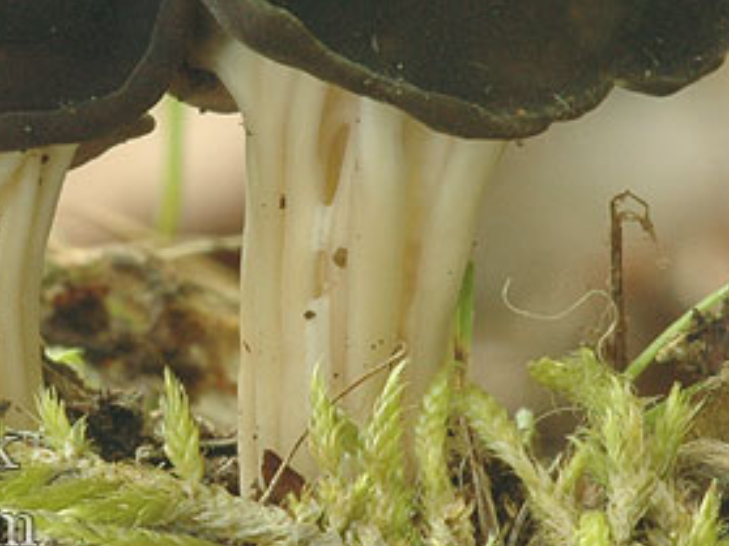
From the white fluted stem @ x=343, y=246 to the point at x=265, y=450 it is 13 mm.
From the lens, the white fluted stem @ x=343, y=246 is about 153 mm away.
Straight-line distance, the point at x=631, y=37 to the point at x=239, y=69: 23 mm.
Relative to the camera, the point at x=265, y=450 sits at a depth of 154 mm.
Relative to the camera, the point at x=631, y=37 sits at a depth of 146 mm.
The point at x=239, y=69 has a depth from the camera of 152 mm.
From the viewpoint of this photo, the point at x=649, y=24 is 147 mm away.
